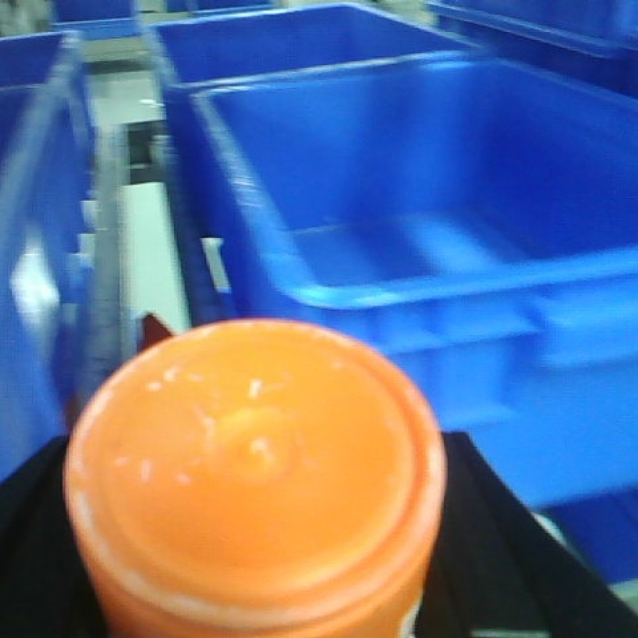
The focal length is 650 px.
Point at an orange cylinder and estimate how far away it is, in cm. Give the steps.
Pixel: (254, 465)
Edges: (65, 478), (445, 478)
Apparent size = 445 - 65 = 380 px
True size ≈ 4.8 cm
Distance from the camera = focal length × true size / apparent size = 650 × 4.8 / 380 = 8.2 cm
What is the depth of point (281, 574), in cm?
7.3
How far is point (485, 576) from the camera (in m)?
0.075
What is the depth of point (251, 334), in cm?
9.9
